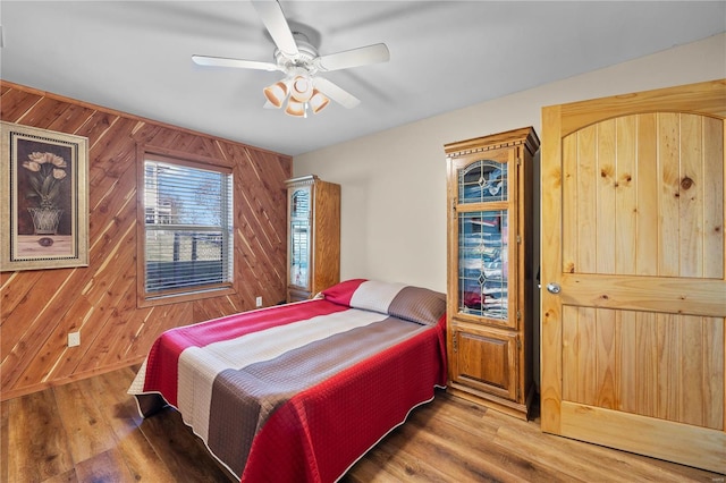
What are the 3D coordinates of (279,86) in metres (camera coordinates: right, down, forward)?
(-0.49, -0.91, 1.69)

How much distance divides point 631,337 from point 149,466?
2745mm

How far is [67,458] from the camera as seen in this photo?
1.61 m

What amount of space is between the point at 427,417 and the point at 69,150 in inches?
141

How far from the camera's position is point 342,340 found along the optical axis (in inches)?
76.4

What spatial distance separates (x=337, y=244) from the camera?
371 centimetres

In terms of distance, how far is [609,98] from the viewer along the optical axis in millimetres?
1649

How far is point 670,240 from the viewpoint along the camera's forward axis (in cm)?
154

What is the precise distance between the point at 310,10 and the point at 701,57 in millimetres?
2385

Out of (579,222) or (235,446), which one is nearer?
(235,446)

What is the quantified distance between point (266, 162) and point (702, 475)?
4.51 metres

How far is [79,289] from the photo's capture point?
255 cm

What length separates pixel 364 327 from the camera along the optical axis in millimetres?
2246

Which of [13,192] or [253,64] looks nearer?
[253,64]

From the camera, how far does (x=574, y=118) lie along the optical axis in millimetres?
1733

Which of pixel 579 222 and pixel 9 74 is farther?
pixel 9 74

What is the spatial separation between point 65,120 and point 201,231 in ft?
4.76

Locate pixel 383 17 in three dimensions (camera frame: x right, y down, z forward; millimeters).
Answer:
(114, -1222, 1576)

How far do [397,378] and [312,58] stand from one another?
2000 millimetres

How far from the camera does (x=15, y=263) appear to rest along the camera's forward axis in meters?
2.25

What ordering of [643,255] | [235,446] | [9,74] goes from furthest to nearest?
[9,74] → [643,255] → [235,446]

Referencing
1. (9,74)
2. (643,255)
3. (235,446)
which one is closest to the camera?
(235,446)

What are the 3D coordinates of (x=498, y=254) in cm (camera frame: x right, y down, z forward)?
(98, 9, 208)
